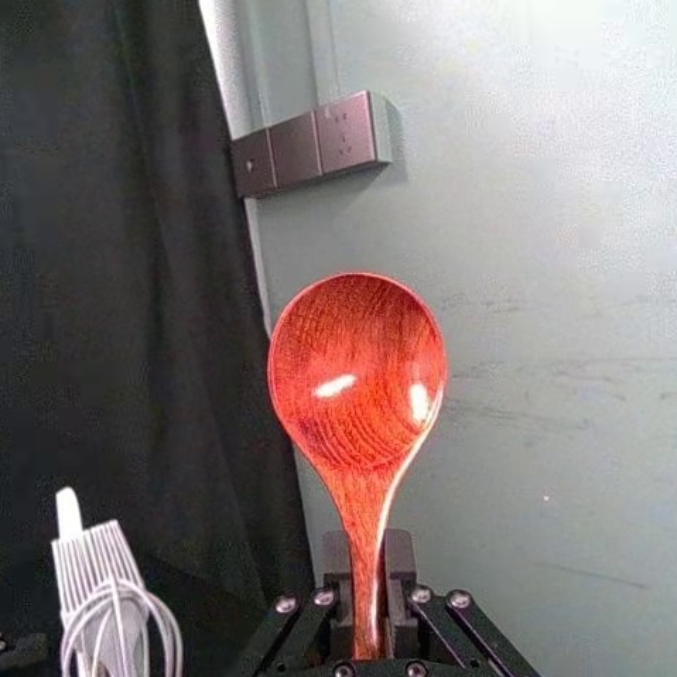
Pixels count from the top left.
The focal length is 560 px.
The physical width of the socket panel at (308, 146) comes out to 89 mm.
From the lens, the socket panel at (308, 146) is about 748 mm away.
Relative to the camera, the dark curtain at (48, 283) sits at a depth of 765 mm.
